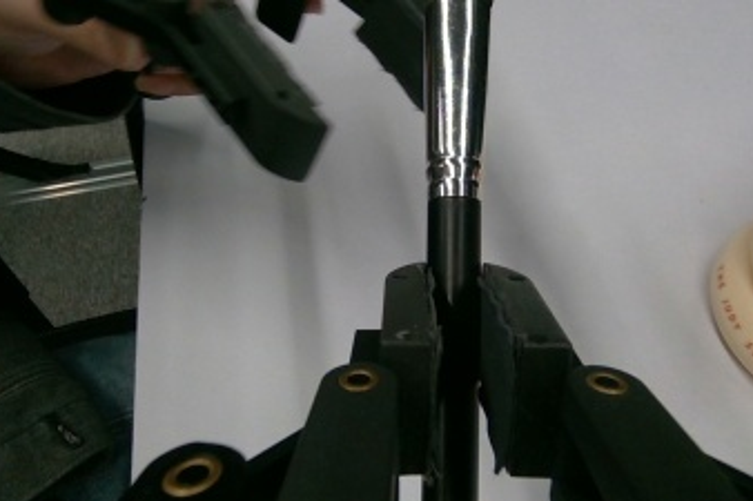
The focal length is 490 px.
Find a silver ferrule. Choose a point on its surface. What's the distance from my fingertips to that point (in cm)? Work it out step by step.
Where the fingertips would meet: at (443, 295), depth ~ 11.2 cm
Silver ferrule: at (460, 25), depth ~ 9.1 cm
Ahead = object depth - fingertip depth = 9.1 - 11.2 = -2.1 cm
Right of the fingertips ~ 0.2 cm
Down from the fingertips ~ -5.2 cm
Straight-line distance = sqrt(ahead**2 + right**2 + down**2) = sqrt((-2.1)**2 + 0.2**2 + (-5.2)**2) = 5.6 cm
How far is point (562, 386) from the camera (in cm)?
7.1
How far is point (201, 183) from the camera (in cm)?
27.5
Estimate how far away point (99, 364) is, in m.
0.333
